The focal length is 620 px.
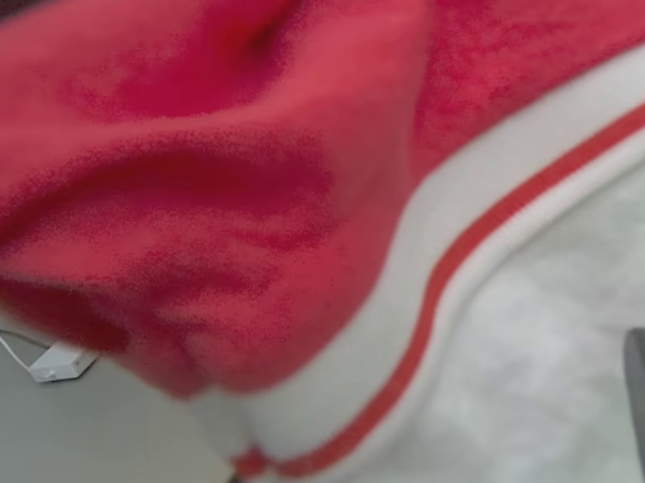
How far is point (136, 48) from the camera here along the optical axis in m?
0.076

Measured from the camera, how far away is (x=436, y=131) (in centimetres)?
9.1

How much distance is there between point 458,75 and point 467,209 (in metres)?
0.020

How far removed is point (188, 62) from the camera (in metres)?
0.078

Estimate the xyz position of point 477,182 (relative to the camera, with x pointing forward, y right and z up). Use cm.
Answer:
(8.9, 2.2, 0.9)

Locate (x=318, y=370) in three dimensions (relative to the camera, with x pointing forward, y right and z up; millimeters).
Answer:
(77, -1, -16)

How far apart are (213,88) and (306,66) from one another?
0.011 meters

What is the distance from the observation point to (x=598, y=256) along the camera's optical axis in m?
0.089

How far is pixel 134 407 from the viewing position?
1.157 m

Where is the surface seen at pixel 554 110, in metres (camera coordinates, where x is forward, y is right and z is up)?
(0.089, 0.034, 0.020)

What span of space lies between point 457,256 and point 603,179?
2.5 cm

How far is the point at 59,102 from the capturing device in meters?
0.073

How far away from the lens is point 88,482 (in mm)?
1012

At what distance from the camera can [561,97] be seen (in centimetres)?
8.9

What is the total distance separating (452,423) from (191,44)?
5.7 centimetres

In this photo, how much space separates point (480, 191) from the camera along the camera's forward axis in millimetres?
89
